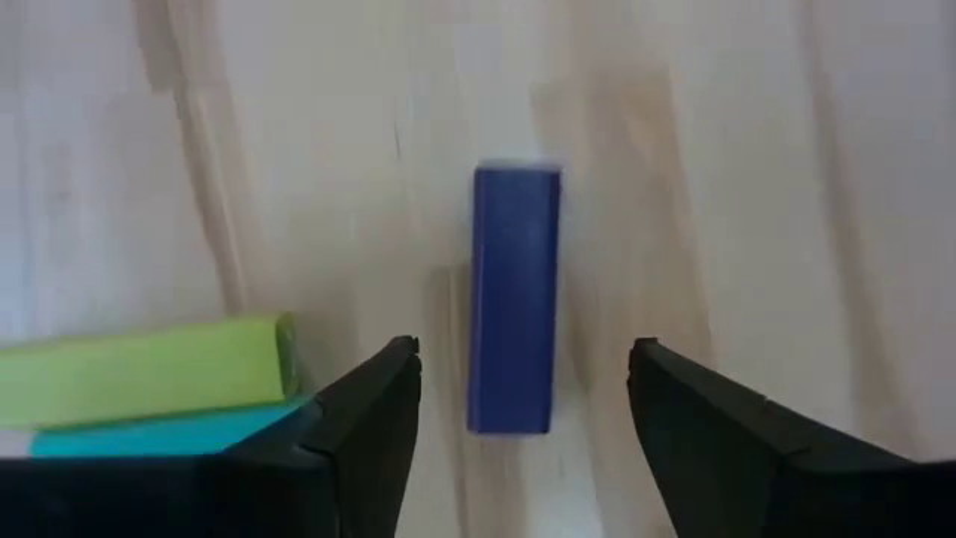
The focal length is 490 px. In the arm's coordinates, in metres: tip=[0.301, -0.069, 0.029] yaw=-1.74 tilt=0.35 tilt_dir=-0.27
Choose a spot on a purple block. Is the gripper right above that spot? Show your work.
Purple block: pixel (514, 299)
Where the gripper would land: (516, 343)
Offset right in the image: about -0.001 m
Offset up in the image: about 0.013 m
Image right, in the arm's axes = (cos(yaw), sin(yaw)) = (cos(-1.74), sin(-1.74)) = (-0.168, -0.986)
Image up, in the arm's axes = (-sin(yaw), cos(yaw)) = (0.986, -0.168)
Move = offset right * image right + offset up * image up = -0.001 * (-0.168, -0.986) + 0.013 * (0.986, -0.168) = (0.013, -0.001) m
New position = tip + move = (0.301, -0.069) + (0.013, -0.001) = (0.314, -0.070) m
Distance to move = sqrt(0.013^2 + (-0.001)^2) = 0.013 m
Lined up (within 0.02 m)? 0.013 < 0.02, so yes
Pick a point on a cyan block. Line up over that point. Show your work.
Cyan block: pixel (165, 435)
Where the gripper would land: (516, 343)
Offset right in the image: about -0.097 m
Offset up in the image: about -0.025 m
Image right, in the arm's axes = (cos(yaw), sin(yaw)) = (cos(-1.74), sin(-1.74)) = (-0.168, -0.986)
Image up, in the arm's axes = (-sin(yaw), cos(yaw)) = (0.986, -0.168)
Move = offset right * image right + offset up * image up = -0.097 * (-0.168, -0.986) + (-0.025) * (0.986, -0.168) = (-0.008, 0.100) m
New position = tip + move = (0.301, -0.069) + (-0.008, 0.100) = (0.293, 0.031) m
Distance to move = sqrt((-0.008)^2 + 0.100^2) = 0.100 m
Already lined up (within 0.02 m)? 0.100 >= 0.02, so no
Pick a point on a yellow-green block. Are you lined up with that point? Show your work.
Yellow-green block: pixel (142, 371)
Where the gripper would land: (516, 343)
Offset right in the image: about -0.102 m
Offset up in the image: about -0.007 m
Image right, in the arm's axes = (cos(yaw), sin(yaw)) = (cos(-1.74), sin(-1.74)) = (-0.168, -0.986)
Image up, in the arm's axes = (-sin(yaw), cos(yaw)) = (0.986, -0.168)
Move = offset right * image right + offset up * image up = -0.102 * (-0.168, -0.986) + (-0.007) * (0.986, -0.168) = (0.010, 0.102) m
New position = tip + move = (0.301, -0.069) + (0.010, 0.102) = (0.311, 0.033) m
Distance to move = sqrt(0.010^2 + 0.102^2) = 0.102 m
Lined up (within 0.02 m)? 0.102 >= 0.02, so no
